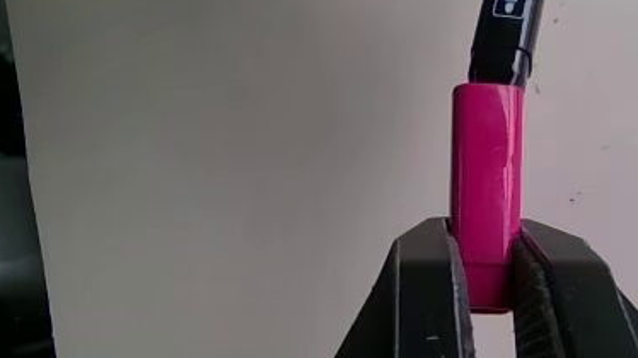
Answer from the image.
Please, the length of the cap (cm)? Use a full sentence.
In the real world, the longest dimension of the cap is about 3.4cm.
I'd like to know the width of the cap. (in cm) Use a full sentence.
To fit around the cap, the fingers should spread 1.0cm.
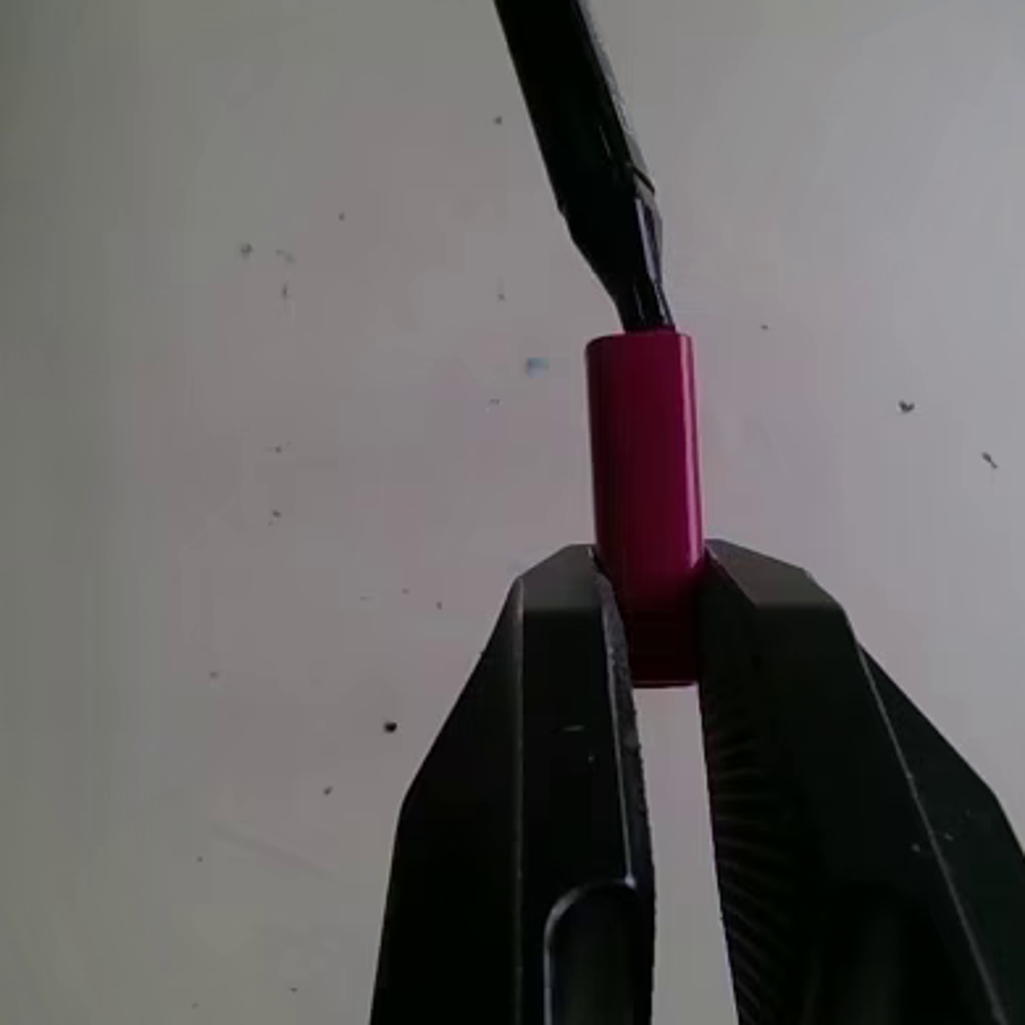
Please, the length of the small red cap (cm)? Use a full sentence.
In the real world, the longest dimension of the small red cap is about 3.4cm.
